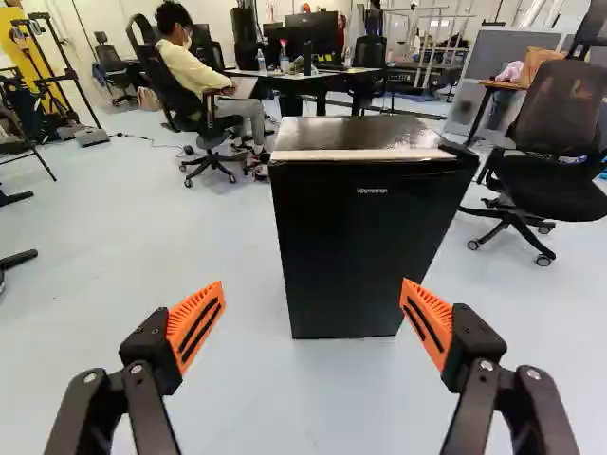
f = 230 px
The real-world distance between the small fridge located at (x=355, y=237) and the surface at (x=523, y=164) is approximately 135 centimetres.
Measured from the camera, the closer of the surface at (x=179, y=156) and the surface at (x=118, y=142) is the surface at (x=179, y=156).
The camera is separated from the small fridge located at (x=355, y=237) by 62 centimetres.
